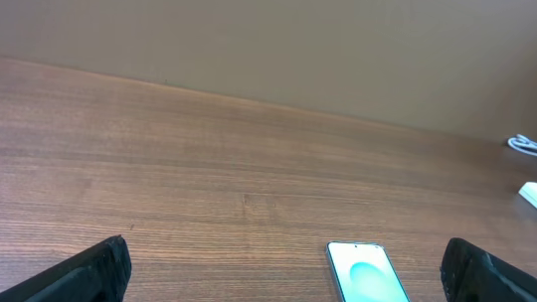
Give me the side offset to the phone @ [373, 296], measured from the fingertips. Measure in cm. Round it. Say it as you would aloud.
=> Right eight centimetres
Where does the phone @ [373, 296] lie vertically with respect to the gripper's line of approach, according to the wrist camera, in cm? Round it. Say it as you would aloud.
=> Down nineteen centimetres
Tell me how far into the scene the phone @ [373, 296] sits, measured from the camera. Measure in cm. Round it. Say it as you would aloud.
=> Thirty centimetres
